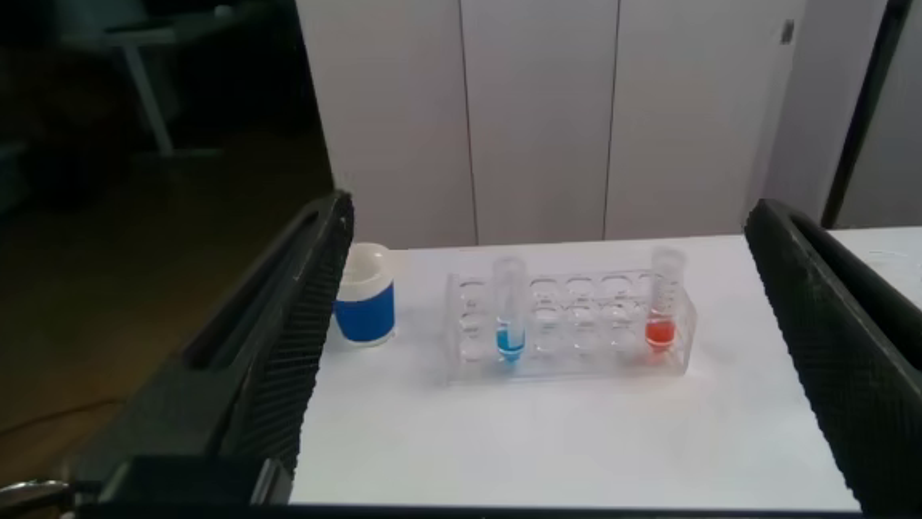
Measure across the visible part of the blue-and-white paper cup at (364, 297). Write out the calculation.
True size ≈ 10.6 cm
Endpoints: (364, 244), (364, 343)
Apparent size = 343 - 244 = 99 px
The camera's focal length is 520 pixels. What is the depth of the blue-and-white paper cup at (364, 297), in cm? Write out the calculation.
Distance from the camera = focal length · true size / apparent size = 520 · 10.6 / 99 = 55.7 cm
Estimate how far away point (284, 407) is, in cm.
8.1
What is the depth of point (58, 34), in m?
2.676
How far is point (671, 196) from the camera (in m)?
1.408
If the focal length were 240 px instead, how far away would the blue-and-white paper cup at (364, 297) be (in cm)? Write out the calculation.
Distance from the camera = focal length · true size / apparent size = 240 · 10.6 / 99 = 25.7 cm
